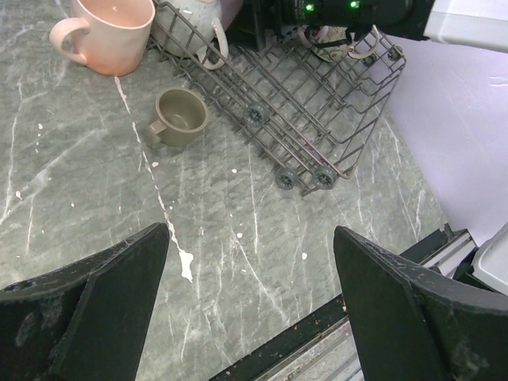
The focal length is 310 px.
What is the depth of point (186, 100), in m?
0.403
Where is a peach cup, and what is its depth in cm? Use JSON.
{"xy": [107, 32], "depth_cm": 34.0}
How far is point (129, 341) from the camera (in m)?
0.106
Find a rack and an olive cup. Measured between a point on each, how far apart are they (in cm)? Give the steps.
Rack: pixel (317, 119), depth: about 58.5 cm
Olive cup: pixel (181, 115), depth: about 42.2 cm
Gap in the image plane: about 22.2 cm
Depth gap = 58.5 - 42.2 = 16.3 cm
Total distance = sqrt(gap in the image plane^2 + depth gap^2) = sqrt(22.2^2 + 16.3^2) = 27.5 cm
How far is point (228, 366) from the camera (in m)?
0.345
